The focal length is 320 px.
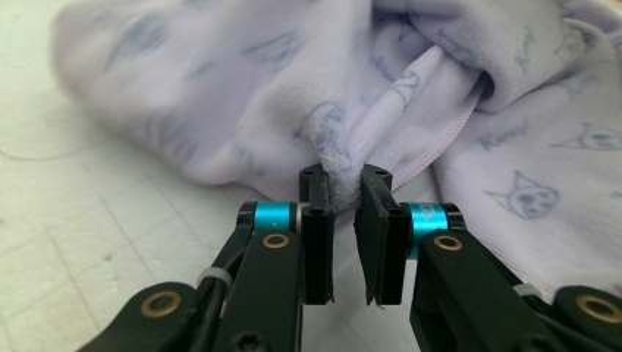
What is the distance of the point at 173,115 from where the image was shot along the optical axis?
113 mm

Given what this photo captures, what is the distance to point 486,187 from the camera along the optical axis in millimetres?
137

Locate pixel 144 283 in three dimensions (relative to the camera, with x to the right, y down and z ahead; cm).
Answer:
(-5.7, 3.7, 10.9)

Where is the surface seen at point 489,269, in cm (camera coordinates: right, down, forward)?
(3.5, 1.8, 6.1)

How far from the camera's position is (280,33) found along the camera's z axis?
0.396 feet

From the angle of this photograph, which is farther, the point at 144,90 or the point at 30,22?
the point at 30,22

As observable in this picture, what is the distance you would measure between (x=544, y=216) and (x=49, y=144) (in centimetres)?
21.4

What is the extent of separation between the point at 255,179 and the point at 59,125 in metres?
0.11

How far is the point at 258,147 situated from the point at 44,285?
85 millimetres

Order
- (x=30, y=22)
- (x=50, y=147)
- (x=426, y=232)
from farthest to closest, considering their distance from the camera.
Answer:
1. (x=30, y=22)
2. (x=50, y=147)
3. (x=426, y=232)

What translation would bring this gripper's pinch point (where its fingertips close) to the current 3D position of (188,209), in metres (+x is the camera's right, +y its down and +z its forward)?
(-0.059, 0.006, 0.015)

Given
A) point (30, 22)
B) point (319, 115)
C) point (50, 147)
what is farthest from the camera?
point (30, 22)

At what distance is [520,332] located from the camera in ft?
0.16

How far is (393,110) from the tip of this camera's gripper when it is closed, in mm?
38

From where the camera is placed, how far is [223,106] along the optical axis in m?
0.12

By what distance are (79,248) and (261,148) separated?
7.6 cm

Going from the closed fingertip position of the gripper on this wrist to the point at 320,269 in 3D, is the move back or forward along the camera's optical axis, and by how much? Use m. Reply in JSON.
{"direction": "back", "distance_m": 0.036}

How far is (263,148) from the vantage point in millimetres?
108

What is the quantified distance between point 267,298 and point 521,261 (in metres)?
0.10

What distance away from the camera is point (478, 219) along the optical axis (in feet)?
0.40

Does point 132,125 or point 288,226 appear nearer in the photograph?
point 288,226

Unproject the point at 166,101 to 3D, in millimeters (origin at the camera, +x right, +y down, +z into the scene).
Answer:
(-51, -26, 112)

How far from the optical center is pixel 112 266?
0.366 ft

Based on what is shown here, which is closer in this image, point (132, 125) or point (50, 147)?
point (132, 125)

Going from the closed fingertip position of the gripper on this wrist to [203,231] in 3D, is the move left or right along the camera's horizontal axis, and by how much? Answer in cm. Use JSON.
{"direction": "left", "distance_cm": 5.1}

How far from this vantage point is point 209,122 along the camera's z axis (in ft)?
0.38
